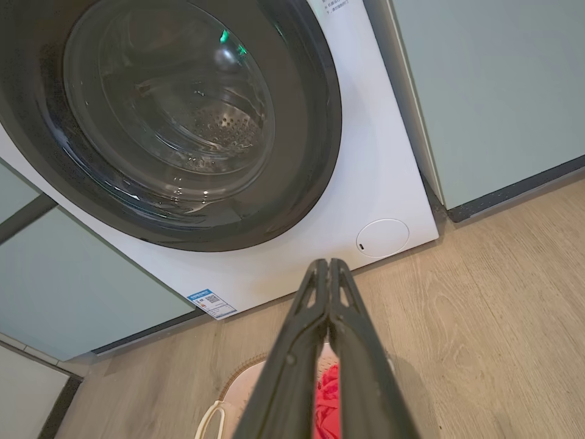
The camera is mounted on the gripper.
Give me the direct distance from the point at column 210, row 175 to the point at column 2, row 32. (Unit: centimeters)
31.8
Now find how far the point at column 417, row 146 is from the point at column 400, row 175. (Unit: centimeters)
6.2
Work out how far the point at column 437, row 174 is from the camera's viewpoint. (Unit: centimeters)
54.8
